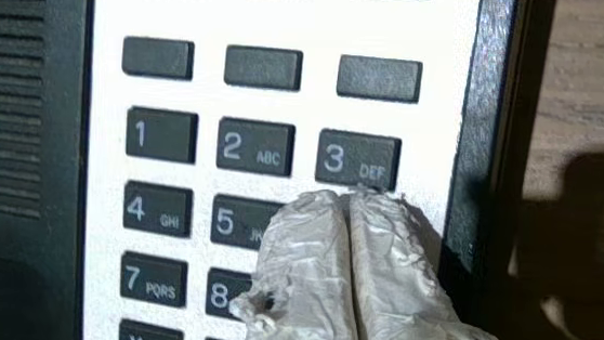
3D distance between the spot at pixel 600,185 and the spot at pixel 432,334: 0.082 m
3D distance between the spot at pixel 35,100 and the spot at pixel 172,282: 0.049 m
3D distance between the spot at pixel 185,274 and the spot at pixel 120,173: 0.025 m
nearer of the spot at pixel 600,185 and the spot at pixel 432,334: the spot at pixel 432,334
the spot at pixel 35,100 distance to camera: 0.151 m
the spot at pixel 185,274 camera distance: 0.141 m
